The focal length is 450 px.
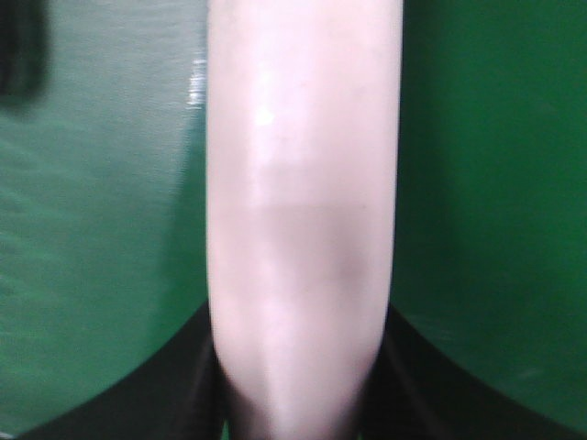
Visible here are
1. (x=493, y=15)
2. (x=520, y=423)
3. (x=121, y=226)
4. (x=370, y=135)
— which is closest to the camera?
(x=520, y=423)

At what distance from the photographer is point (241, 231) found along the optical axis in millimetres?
86

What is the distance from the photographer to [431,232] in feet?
0.642

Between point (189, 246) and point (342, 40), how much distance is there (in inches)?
5.58

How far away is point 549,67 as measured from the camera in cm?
18.1

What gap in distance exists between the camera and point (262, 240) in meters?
0.084

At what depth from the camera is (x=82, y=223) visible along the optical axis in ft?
0.656

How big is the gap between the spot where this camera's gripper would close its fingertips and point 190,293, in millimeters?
99

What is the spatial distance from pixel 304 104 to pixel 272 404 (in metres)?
0.049

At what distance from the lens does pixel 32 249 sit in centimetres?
20.3

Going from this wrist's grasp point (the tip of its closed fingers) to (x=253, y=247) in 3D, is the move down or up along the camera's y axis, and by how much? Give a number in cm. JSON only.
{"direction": "up", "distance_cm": 2.2}

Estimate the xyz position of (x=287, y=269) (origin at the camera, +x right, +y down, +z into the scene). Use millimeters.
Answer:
(-1, 12, 83)

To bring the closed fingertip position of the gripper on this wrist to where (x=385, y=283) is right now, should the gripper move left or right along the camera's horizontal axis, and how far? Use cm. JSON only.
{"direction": "right", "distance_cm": 1.9}

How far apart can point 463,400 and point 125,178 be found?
0.541 feet

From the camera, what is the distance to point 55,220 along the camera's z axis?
20.0cm

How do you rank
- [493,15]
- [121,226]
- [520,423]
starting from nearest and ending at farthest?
[520,423] < [493,15] < [121,226]

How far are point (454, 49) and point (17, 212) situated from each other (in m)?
0.196

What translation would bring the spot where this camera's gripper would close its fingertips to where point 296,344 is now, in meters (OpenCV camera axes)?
(0.000, -0.005, -0.038)

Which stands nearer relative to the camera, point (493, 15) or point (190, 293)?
point (493, 15)

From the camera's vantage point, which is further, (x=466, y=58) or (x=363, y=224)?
(x=466, y=58)

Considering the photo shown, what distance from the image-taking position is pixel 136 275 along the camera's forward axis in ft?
0.672

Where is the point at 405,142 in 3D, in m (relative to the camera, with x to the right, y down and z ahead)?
(0.046, -0.026, 0.187)

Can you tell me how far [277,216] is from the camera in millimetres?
83

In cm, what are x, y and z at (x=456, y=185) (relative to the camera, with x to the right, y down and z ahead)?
(6.8, -0.8, 19.2)

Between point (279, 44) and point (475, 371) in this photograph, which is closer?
point (279, 44)

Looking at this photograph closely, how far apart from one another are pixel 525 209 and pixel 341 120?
0.144 meters

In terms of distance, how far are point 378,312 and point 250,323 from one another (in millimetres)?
25
